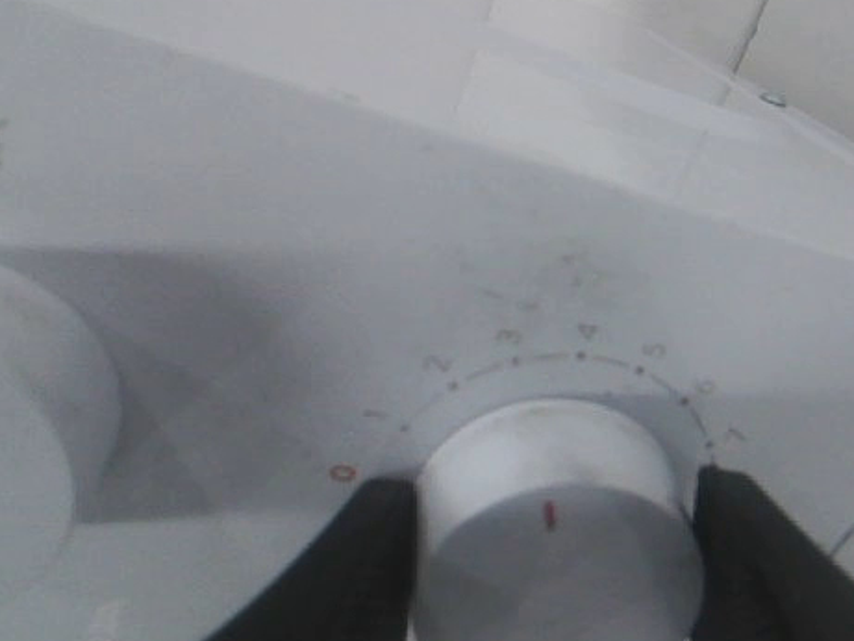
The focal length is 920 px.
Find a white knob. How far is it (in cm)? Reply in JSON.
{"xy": [2, 417], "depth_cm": 9.1}
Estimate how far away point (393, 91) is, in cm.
11.1
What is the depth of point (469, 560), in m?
0.109
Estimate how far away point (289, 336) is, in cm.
11.0
